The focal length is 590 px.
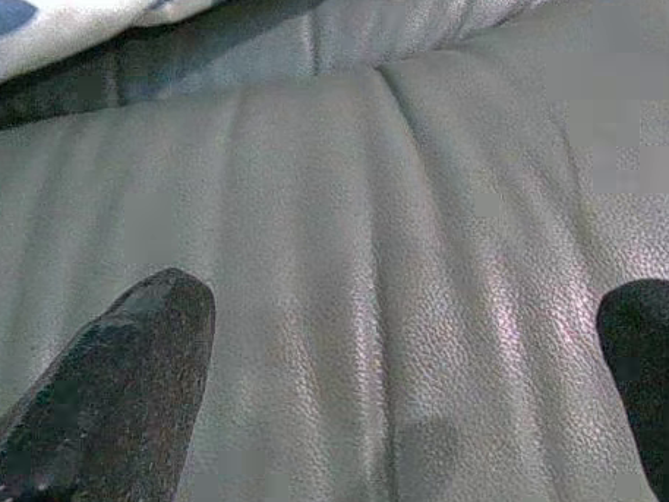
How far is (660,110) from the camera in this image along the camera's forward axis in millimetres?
184

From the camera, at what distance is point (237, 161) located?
19.5 cm

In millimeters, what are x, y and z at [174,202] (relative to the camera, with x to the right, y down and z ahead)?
(-50, -15, 186)

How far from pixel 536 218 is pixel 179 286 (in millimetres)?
111

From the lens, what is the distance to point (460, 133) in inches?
7.45

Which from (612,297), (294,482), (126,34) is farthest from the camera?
(126,34)

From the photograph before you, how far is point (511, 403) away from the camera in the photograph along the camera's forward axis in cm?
14.8

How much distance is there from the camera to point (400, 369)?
152mm

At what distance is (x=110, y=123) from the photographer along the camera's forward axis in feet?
0.724

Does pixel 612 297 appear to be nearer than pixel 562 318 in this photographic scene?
Yes

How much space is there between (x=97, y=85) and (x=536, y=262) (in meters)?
0.204

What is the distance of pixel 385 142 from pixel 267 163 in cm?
3.9

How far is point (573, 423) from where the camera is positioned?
146mm

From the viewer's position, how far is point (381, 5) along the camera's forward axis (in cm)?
28.3

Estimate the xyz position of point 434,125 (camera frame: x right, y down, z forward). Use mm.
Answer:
(33, -42, 195)

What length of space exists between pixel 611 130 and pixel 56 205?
0.179 m

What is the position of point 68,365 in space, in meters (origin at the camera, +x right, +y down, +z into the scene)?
(-0.031, 0.013, 0.068)

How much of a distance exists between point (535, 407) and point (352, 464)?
4.9 cm

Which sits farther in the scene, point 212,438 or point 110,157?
point 110,157

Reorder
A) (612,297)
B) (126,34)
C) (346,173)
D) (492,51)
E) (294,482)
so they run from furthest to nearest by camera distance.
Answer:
(126,34)
(492,51)
(346,173)
(294,482)
(612,297)

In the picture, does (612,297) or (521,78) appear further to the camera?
(521,78)

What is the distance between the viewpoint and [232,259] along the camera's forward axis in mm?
171

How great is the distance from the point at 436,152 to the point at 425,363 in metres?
0.070
